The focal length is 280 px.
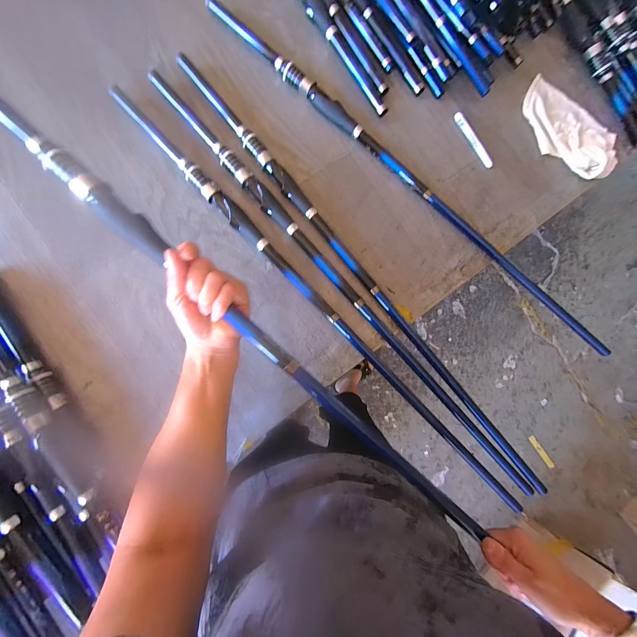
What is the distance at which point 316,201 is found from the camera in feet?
1.64

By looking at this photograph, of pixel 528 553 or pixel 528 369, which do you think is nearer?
pixel 528 553

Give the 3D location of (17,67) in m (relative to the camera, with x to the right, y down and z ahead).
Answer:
(-0.470, -0.391, 0.439)

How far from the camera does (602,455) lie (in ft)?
4.51

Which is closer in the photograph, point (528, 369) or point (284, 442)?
point (284, 442)

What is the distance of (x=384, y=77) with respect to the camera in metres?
0.52

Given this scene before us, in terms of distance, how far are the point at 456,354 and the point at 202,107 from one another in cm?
132.9

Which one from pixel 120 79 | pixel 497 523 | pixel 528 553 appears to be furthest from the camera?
pixel 497 523

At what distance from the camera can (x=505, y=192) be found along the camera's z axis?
0.55 meters

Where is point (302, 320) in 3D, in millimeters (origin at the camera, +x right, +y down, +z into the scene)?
(-27, 4, 474)

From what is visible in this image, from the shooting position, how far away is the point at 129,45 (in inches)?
18.55

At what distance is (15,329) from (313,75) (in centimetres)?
63.8

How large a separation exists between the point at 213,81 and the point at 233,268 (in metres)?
0.33

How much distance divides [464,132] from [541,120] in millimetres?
176

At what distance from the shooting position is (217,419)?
0.31 metres

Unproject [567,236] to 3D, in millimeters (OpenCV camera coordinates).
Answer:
(1311, -431, 1484)

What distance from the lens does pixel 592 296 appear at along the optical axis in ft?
4.89

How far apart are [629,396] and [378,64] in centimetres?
196.9

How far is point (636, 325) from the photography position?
1.47m

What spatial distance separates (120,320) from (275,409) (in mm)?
277

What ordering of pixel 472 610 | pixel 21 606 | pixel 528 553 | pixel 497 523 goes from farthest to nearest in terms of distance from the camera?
pixel 497 523 → pixel 21 606 → pixel 528 553 → pixel 472 610

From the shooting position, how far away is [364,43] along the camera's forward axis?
513 mm

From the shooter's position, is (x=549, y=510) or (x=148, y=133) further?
(x=549, y=510)
